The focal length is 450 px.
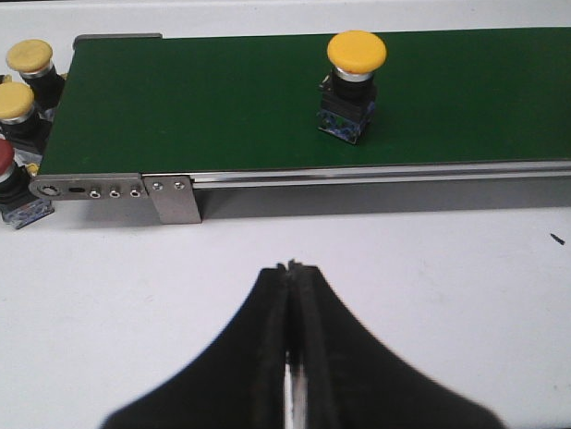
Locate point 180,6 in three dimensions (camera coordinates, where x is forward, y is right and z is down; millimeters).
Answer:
(534, -125, -248)

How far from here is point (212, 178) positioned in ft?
1.10

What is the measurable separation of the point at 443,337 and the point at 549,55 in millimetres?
263

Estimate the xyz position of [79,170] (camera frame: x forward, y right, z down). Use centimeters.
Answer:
(32.8, -14.8, -3.2)

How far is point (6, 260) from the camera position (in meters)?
0.37

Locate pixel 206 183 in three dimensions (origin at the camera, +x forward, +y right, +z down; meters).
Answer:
(0.339, -0.059, -0.023)

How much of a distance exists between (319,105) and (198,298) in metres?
0.18

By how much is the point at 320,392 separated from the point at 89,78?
1.244ft

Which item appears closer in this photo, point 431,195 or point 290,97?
point 290,97

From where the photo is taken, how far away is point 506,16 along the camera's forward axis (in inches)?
20.89

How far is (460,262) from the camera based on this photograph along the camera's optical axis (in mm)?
371

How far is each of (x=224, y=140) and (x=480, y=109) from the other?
0.676 ft

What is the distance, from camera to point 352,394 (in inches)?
2.54

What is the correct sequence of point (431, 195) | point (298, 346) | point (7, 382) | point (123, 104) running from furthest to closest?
point (431, 195) → point (123, 104) → point (7, 382) → point (298, 346)

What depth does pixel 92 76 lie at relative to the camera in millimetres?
378

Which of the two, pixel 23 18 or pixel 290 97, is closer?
pixel 290 97

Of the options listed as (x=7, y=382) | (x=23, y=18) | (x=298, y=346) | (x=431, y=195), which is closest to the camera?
(x=298, y=346)

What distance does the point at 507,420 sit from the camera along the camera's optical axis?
315mm

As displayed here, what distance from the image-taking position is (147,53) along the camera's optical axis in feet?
1.29

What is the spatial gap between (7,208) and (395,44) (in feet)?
1.16

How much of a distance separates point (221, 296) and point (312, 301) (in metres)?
0.27

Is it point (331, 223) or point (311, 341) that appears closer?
point (311, 341)

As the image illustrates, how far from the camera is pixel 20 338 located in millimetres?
339
